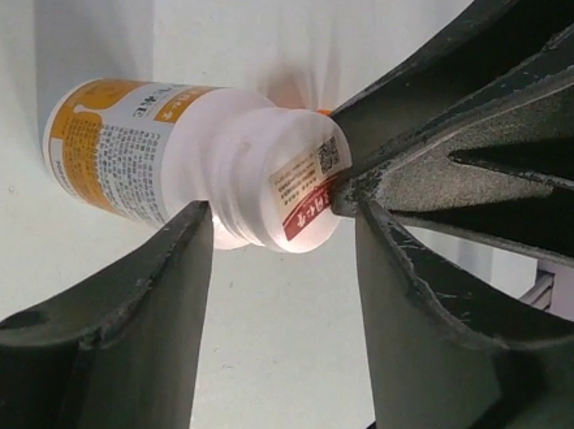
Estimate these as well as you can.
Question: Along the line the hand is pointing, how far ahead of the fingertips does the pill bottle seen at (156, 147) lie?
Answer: Estimated 2.3 cm.

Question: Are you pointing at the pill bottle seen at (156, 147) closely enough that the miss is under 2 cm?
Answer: no

